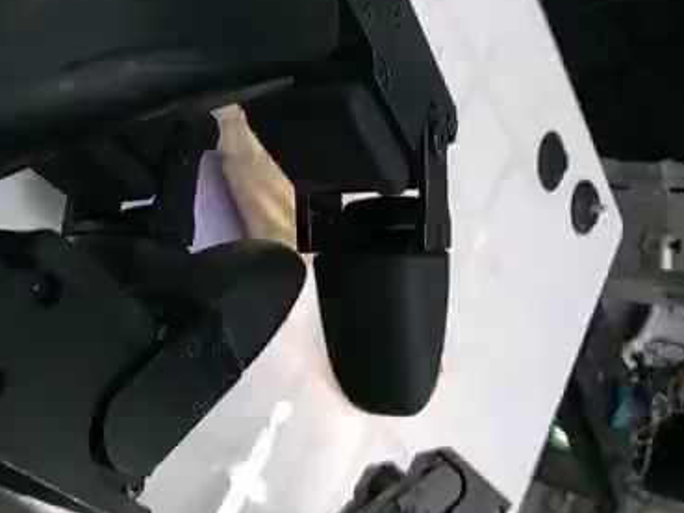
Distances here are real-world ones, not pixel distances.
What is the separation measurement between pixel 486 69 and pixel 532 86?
3.15 inches

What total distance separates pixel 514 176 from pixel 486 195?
1.86 inches

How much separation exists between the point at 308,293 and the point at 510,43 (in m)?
0.312

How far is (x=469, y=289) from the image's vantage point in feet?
2.003

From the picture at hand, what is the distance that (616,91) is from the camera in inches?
39.08

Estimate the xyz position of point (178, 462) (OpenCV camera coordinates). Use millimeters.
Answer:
(-89, 113, 403)

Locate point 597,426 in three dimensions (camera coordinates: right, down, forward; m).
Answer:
(0.467, 0.313, 1.333)

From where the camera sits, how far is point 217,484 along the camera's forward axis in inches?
16.75

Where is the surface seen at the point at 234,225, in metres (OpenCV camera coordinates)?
(-0.060, -0.018, 0.413)

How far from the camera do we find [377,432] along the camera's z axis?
534 mm

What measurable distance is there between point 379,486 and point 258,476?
0.178 meters

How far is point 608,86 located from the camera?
0.992 meters

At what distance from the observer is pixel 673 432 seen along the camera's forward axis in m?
2.614

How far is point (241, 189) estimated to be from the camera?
40.7 cm

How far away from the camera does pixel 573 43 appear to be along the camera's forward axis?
972 millimetres

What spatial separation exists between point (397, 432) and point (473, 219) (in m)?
0.186

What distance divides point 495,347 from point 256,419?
0.916 feet

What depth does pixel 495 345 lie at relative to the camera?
650mm
